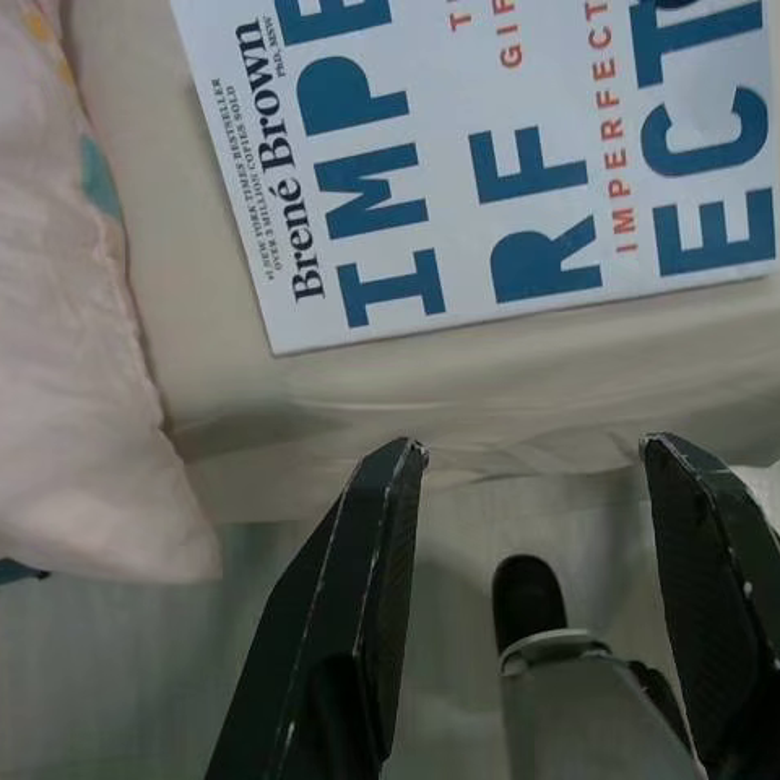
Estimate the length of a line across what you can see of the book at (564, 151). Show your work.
Actual span ≈ 20.5 cm
Edge pixels: (223, 177), (775, 136)
Span in the image = √((775 - 223)² + (177 - 136)²) = 554 px
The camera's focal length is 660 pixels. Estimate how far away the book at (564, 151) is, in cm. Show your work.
Depth = focal length · actual span / span in the image = 660 · 20.5 / 554 = 24.4 cm
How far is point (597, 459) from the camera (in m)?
0.403
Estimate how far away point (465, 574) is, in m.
0.702
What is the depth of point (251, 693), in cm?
6.4
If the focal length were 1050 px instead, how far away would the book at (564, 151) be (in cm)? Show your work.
Depth = focal length · actual span / span in the image = 1050 · 20.5 / 554 = 38.9 cm
